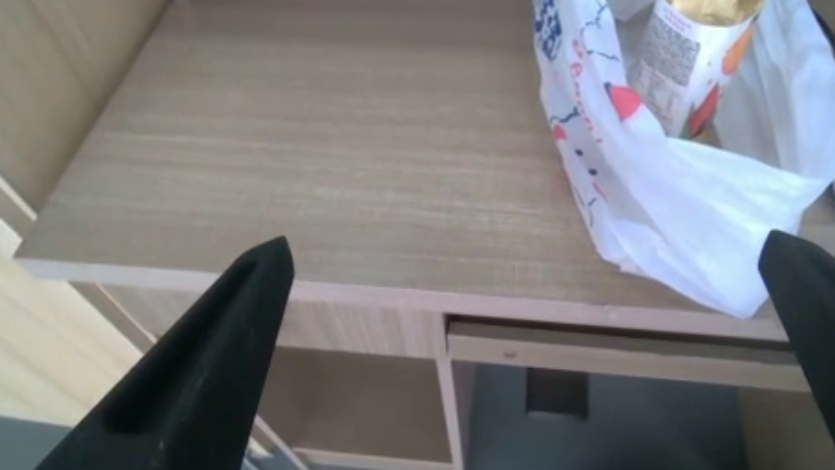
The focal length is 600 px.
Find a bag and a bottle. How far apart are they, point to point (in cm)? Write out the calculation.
Bag: pixel (684, 203), depth: about 34.4 cm
Bottle: pixel (709, 4), depth: about 37.8 cm
Difference across the image: about 13.4 cm
Depth difference = 37.8 - 34.4 = 3.4 cm
Straight-line distance = sqrt(difference across the image^2 + depth difference^2) = sqrt(13.4^2 + 3.4^2) = 13.8 cm
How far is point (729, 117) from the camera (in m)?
0.464
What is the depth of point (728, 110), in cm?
46.6
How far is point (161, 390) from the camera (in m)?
0.091
